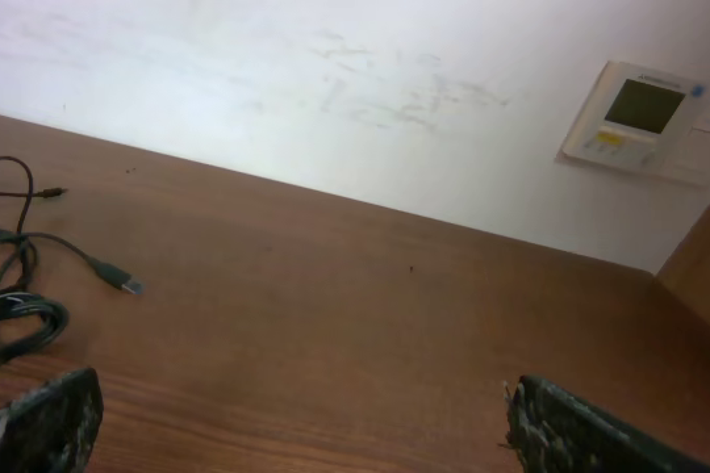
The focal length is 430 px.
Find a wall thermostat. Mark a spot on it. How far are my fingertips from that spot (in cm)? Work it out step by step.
Where the fingertips would meet: pixel (309, 392), depth ≈ 9.5 cm
Wall thermostat: pixel (637, 133), depth ≈ 55.5 cm
Ahead = object depth - fingertip depth = 55.5 - 9.5 = 46.0 cm
Right of the fingertips ≈ 42.9 cm
Down from the fingertips ≈ -16.9 cm
Total distance = sqrt(ahead^2 + right^2 + down^2) = sqrt(46.0^2 + 42.9^2 + (-16.9)^2) = 65.1 cm
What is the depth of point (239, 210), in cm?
52.1
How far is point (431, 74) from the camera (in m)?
0.545
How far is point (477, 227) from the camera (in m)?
0.646
